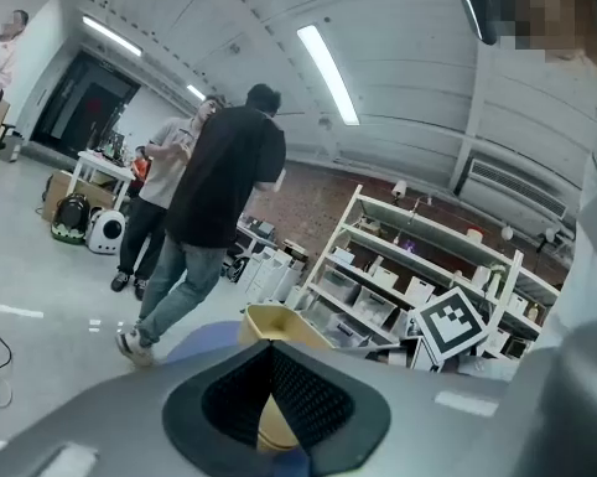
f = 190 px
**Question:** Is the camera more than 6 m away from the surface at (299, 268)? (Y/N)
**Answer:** N

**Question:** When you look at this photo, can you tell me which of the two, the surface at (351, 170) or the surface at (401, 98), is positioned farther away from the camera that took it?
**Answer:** the surface at (351, 170)

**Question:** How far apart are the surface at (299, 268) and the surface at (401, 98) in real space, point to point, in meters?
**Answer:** approx. 2.53 m

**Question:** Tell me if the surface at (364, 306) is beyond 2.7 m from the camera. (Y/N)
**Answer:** N

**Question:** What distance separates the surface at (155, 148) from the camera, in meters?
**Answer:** approx. 0.92 m

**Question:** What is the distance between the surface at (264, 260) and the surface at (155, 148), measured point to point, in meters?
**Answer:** approx. 1.80 m

